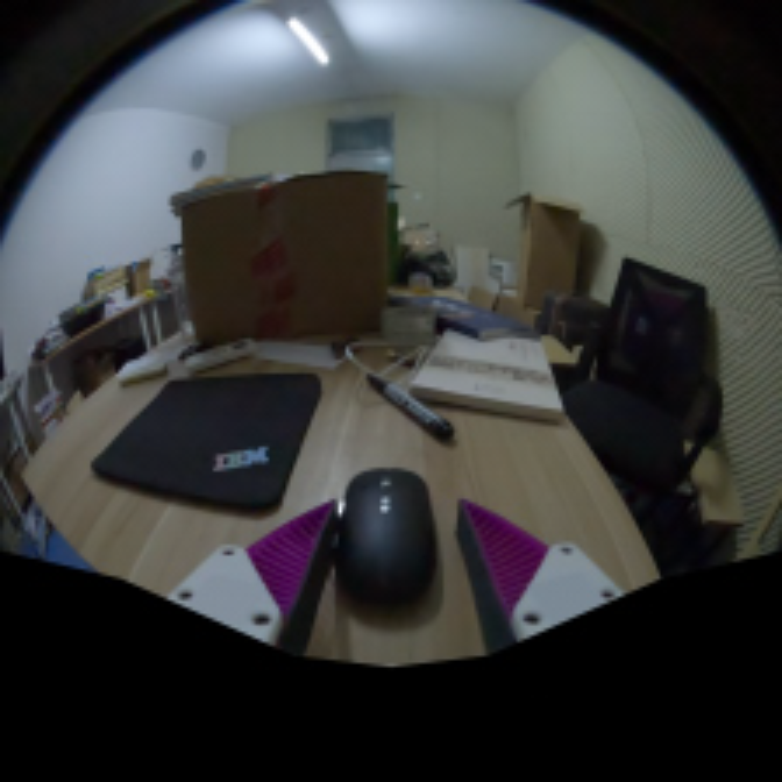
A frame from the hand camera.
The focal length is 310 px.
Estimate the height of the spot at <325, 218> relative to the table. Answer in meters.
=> 0.219
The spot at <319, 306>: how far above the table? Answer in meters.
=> 0.055
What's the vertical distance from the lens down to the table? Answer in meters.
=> 0.172
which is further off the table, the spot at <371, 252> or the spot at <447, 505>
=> spot at <371, 252>
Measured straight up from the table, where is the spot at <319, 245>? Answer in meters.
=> 0.169
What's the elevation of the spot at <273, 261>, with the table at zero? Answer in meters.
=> 0.150
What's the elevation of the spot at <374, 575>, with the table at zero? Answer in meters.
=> 0.025
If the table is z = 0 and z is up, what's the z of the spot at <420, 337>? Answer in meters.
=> 0.016
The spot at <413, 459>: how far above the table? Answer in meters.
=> 0.000
